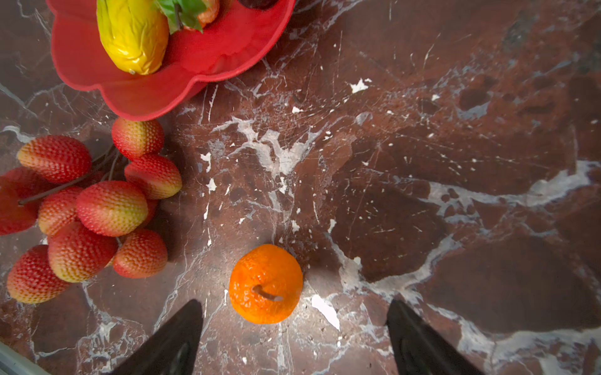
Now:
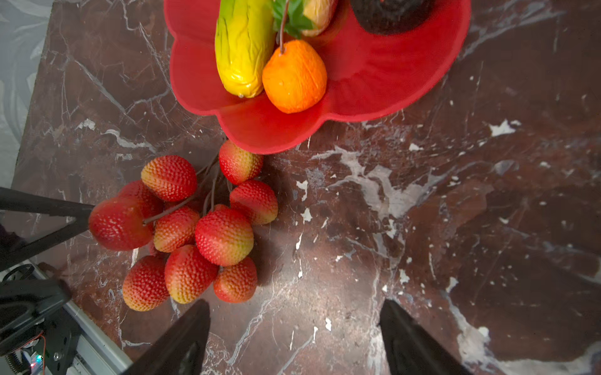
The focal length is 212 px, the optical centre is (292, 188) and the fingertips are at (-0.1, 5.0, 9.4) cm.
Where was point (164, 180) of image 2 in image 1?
[44, 158]
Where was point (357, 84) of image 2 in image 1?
[242, 55]
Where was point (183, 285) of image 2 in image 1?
[67, 260]
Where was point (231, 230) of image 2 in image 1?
[112, 196]
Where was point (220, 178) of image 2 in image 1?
[121, 159]
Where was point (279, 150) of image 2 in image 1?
[160, 114]
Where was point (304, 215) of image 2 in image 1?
[209, 185]
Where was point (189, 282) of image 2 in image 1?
[75, 256]
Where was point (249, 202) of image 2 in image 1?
[142, 173]
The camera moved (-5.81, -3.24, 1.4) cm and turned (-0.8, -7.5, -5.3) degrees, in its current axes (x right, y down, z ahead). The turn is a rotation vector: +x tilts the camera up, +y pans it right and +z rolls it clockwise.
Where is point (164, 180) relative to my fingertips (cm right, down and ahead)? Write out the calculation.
Match in image 1: (44, 158)
Lens distortion: small
With the camera's turn undone = (44, 158) rotated by (0.8, 7.5, 5.3) degrees = (104, 140)
Shift in x = 104 − 164 = -60 px
Pixels from centre = 104 − 292 = -188 px
Depth = (focal length × move right − pixels from centre × move ahead) / shift = (212 × (-5.81) − (-188) × 1.4) / (-60) = (-1231.72 − (-263.2)) / (-60) = -968.52 / (-60) = 16.1 cm
Right of the camera = (x − centre x) × depth / focal length = (164 − 292) × 16.1 / 212 = -9.7 cm
Down from the camera = (y − centre y) × depth / focal length = (180 − 188) × 16.1 / 212 = -0.6 cm
Offset = (right, down, depth) − fingertips = (-9.7, -0.6, 16.1) − (-0.1, 5.0, 9.4) = (-9.6, -5.6, 6.7) cm
Would closing now pinch that exact spot? no
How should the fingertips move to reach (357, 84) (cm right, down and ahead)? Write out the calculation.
Match in image 1: (242, 55)
Lens distortion: small
With the camera's turn undone = (242, 55) rotated by (0.8, 7.5, 5.3) degrees = (283, 51)
Shift in x = 283 − 357 = -74 px
Pixels from centre = 283 − 292 = -9 px
Depth = (focal length × move right − pixels from centre × move ahead) / shift = (212 × (-5.81) − (-9) × 1.4) / (-74) = (-1231.72 − (-12.6)) / (-74) = -1219.12 / (-74) = 16.5 cm
Right of the camera ≈ 5.0 cm
Down from the camera ≈ -7.6 cm
Offset = (right, down, depth) − fingertips = (5.0, -7.6, 16.5) − (-0.1, 5.0, 9.4) = (5.1, -12.6, 7.1) cm
Would closing now pinch that exact spot? no
